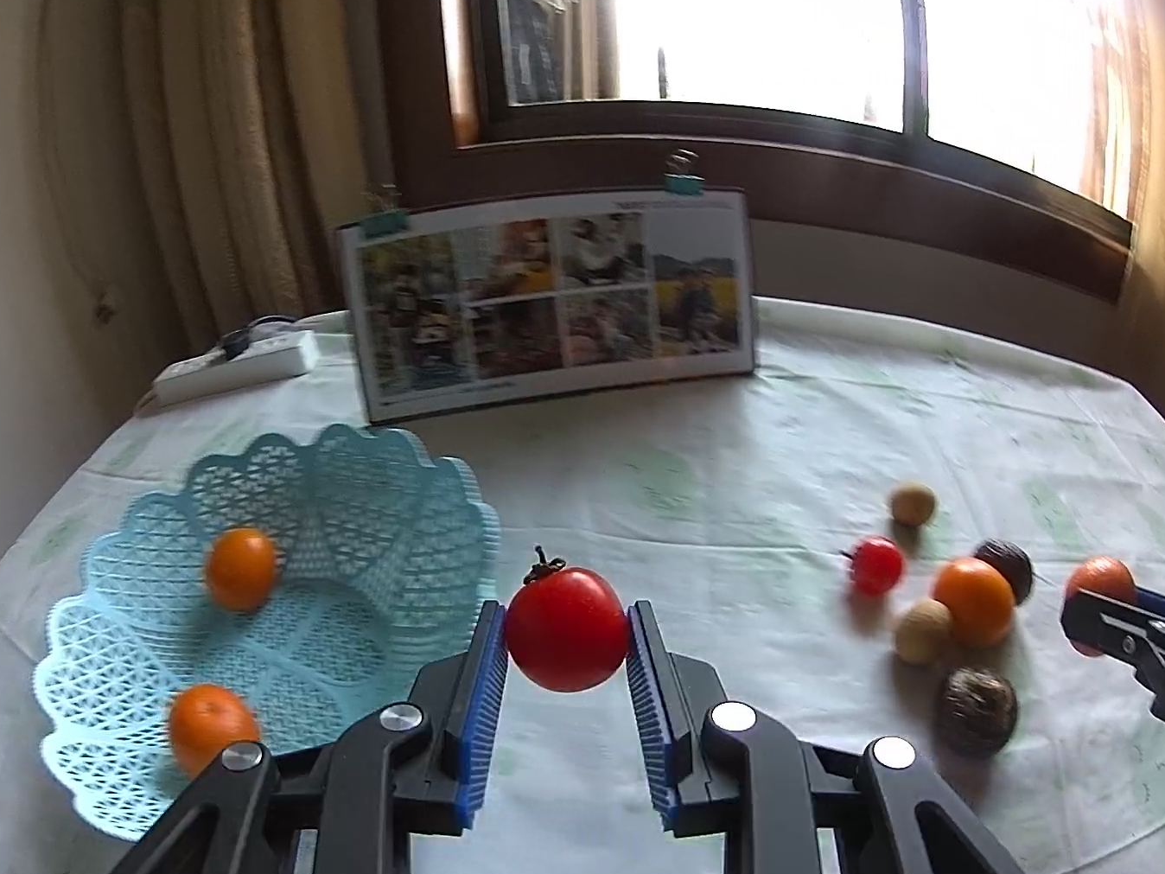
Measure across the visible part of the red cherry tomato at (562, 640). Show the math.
Real size ≈ 2.9 cm
Opposite edges: (540, 686), (595, 572)
Size in pixels = √((595 − 540)² + (686 − 572)²) = 127 px
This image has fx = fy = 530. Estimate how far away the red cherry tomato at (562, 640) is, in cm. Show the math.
Distance from the camera = focal length × real size ÷ size in pixels = 530 × 2.9 ÷ 127 = 12.1 cm
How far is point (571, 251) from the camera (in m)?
0.340
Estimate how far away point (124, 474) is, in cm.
34.1
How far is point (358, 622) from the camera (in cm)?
22.3
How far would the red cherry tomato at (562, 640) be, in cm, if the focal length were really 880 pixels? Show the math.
Distance from the camera = focal length × real size ÷ size in pixels = 880 × 2.9 ÷ 127 = 20.1 cm
